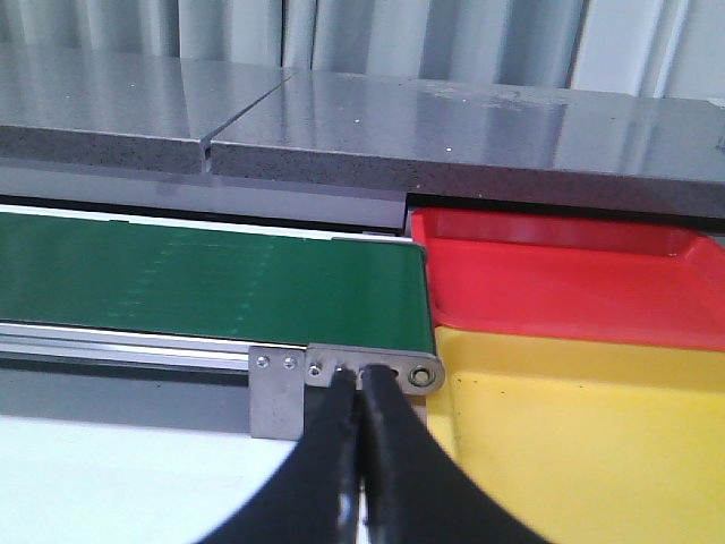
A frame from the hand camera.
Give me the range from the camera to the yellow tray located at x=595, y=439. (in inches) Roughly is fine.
14 inches.

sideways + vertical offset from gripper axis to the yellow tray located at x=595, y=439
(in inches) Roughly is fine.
Right: 6 inches, down: 6 inches.

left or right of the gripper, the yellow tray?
Right.

